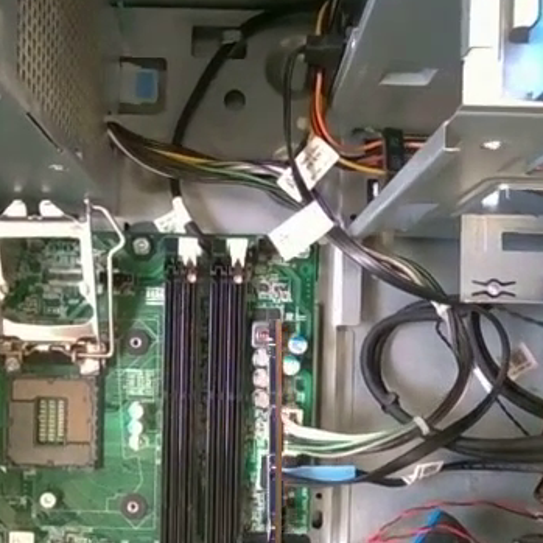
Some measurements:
### If the square processor socket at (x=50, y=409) were knocked straight sideways toward the farther of the photo's left and right edges, which edge would it head for, left or right?
right

### Rotate the picture 90 degrees anticlockwise: which edge, bottom or top, is the square processor socket now closer to?
bottom

